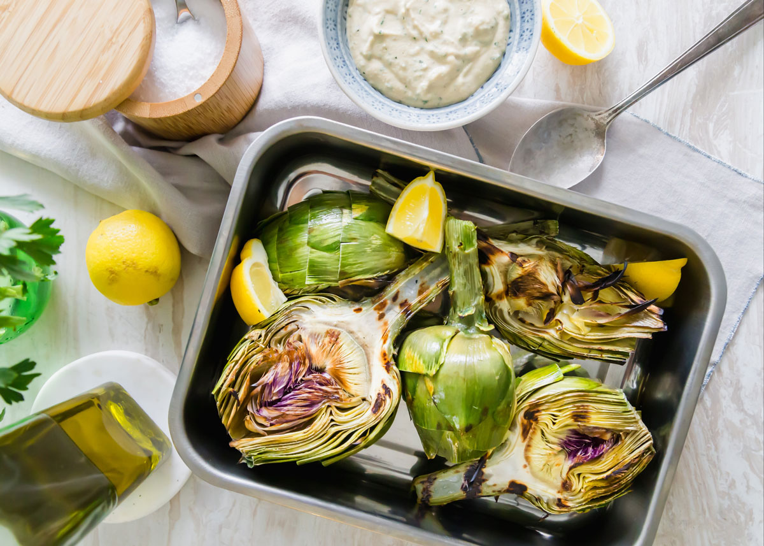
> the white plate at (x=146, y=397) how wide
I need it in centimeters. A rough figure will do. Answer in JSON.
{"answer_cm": 11}
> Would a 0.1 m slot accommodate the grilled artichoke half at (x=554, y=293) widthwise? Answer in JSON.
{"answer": true}
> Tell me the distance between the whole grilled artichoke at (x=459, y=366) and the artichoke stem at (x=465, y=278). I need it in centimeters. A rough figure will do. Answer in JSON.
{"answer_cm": 5}
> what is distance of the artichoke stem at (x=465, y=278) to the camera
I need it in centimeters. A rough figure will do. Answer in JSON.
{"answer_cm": 45}
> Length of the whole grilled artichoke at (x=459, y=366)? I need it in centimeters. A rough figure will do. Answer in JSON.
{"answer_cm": 14}
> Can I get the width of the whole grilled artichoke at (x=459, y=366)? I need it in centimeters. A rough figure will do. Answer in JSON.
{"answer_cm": 7}
